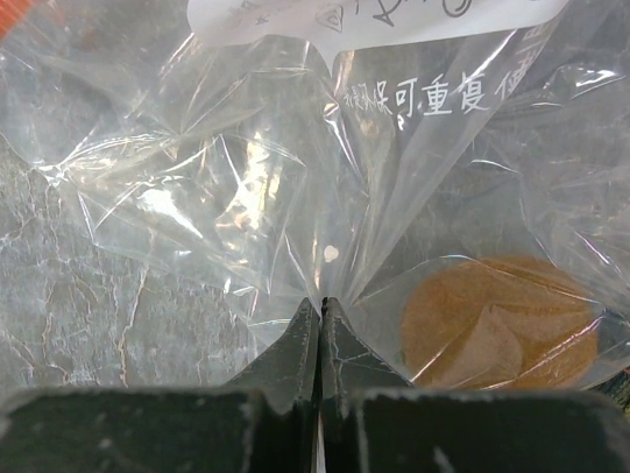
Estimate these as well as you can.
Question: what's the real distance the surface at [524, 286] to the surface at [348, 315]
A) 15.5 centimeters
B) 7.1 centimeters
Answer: B

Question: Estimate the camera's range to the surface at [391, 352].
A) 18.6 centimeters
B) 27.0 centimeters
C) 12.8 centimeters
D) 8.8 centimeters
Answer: A

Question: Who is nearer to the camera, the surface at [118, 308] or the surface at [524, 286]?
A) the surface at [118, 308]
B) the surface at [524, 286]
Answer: B

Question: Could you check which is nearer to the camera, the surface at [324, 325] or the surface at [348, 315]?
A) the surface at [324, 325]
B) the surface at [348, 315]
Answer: A

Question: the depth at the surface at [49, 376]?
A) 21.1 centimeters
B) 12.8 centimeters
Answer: A

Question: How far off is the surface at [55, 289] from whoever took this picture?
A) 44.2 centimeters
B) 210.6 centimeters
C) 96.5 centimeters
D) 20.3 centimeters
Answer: D

